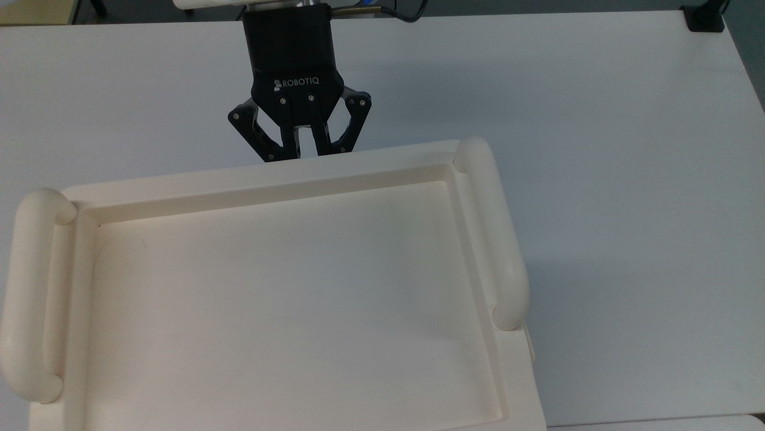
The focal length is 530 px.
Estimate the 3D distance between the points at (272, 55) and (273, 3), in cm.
4.1
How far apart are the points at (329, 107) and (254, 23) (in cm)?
9.5
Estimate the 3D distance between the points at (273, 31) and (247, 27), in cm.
2.8
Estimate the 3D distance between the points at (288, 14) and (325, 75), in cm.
6.4
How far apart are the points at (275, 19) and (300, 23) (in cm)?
2.0
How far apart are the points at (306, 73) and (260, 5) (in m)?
0.07
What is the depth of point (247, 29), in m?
0.45
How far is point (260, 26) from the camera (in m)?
0.44
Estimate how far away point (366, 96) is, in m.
0.48
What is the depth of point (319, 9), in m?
0.44
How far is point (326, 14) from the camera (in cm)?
45.2
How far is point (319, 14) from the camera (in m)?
0.44
